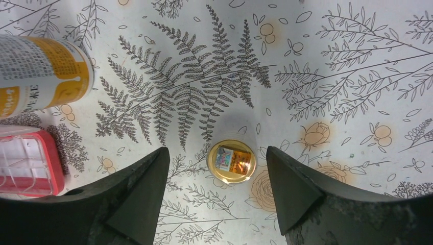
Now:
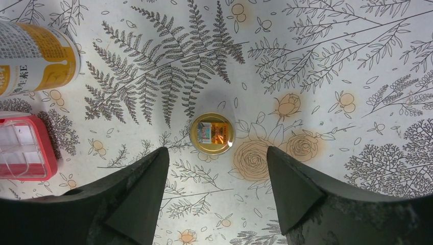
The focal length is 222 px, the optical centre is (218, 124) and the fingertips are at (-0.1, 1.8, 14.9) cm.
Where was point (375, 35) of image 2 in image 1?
[421, 65]
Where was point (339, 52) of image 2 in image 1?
[377, 81]
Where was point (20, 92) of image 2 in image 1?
[29, 112]
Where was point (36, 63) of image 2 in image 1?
[48, 82]
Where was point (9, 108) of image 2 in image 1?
[19, 120]
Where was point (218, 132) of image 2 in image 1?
[239, 160]
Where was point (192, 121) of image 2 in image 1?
[209, 145]
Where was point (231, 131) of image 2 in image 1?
[252, 159]
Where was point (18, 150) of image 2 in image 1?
[25, 166]
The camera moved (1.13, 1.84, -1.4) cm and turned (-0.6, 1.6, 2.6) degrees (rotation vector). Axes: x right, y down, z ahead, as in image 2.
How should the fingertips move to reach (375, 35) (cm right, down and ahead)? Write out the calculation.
In image 1: (421, 65)
Lens distortion: small
Without the rotation = (421, 65) rotated by (0.6, -1.6, -2.6) degrees = (408, 55)
Disparity in x = 408 − 375 = 33 px
Pixels from centre = 408 − 218 = 190 px
Depth = (focal length × move right − pixels from centre × move ahead) ÷ disparity = (222 × 1.13 − 190 × (-1.4)) ÷ 33 = (250.86 − (-266)) ÷ 33 = 516.86 ÷ 33 = 15.7 cm
Right of the camera ≈ 11.3 cm
Down from the camera ≈ -6.4 cm
Offset = (right, down, depth) − fingertips = (11.3, -6.4, 15.7) − (-0.1, 1.8, 14.9) = (11.4, -8.2, 0.8) cm
Would closing now pinch that exact spot? no
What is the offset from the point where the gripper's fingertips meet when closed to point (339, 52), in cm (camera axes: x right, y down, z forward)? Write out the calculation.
In image 1: (377, 81)
Lens distortion: small
Without the rotation = (377, 81) rotated by (0.6, -1.6, -2.6) degrees = (366, 73)
Disparity in x = 366 − 339 = 27 px
Pixels from centre = 366 − 218 = 148 px
Depth = (focal length × move right − pixels from centre × move ahead) ÷ disparity = (222 × 1.13 − 148 × (-1.4)) ÷ 27 = (250.86 − (-207.2)) ÷ 27 = 458.06 ÷ 27 = 17.0 cm
Right of the camera ≈ 9.4 cm
Down from the camera ≈ -5.6 cm
Offset = (right, down, depth) − fingertips = (9.4, -5.6, 17.0) − (-0.1, 1.8, 14.9) = (9.5, -7.4, 2.1) cm
Would closing now pinch that exact spot? no
